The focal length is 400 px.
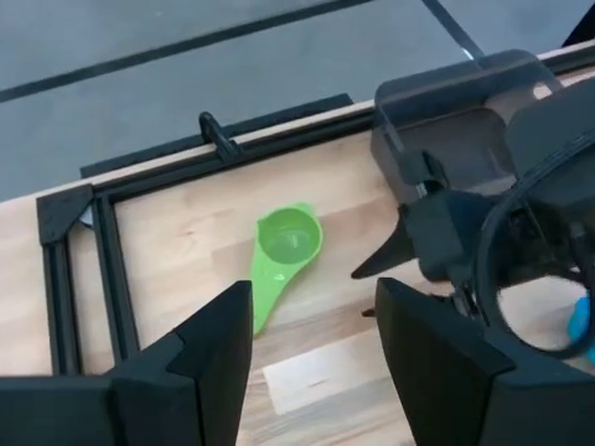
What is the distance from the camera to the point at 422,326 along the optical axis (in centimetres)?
7.9

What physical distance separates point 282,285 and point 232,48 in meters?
1.492

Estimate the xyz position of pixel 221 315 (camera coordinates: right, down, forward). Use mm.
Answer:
(-16, 19, 81)

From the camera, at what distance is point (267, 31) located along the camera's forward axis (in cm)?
169.2

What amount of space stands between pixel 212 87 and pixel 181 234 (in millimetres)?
1235

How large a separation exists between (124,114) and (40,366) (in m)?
1.280

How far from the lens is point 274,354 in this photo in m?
0.368

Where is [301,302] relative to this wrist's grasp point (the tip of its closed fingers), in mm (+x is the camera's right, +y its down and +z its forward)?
(-1, 58, 284)

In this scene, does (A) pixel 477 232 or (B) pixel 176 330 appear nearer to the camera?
(B) pixel 176 330

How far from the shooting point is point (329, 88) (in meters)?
1.543

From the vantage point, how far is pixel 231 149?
1.448 feet

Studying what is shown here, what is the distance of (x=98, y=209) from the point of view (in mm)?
414

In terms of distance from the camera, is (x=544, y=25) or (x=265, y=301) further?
(x=544, y=25)

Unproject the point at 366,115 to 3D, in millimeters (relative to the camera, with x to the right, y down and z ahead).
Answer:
(83, -131, 496)

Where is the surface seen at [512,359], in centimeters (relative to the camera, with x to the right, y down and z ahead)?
(3.4, 2.2, 6.4)

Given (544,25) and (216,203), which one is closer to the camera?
(216,203)

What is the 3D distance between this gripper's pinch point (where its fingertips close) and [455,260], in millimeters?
146

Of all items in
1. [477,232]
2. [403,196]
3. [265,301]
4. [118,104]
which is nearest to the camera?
[477,232]

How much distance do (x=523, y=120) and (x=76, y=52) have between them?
6.012ft

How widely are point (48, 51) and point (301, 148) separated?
5.320 feet

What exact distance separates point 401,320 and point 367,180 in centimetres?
38.9

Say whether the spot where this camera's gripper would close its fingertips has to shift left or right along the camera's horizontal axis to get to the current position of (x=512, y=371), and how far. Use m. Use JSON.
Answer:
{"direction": "right", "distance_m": 0.028}

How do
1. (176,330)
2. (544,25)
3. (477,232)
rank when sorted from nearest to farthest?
(176,330), (477,232), (544,25)

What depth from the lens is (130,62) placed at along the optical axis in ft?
5.153

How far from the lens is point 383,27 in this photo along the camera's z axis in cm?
173.6

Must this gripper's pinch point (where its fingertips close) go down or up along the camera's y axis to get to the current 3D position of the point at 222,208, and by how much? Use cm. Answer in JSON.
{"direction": "up", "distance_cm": 3.6}

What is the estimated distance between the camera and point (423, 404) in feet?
0.264
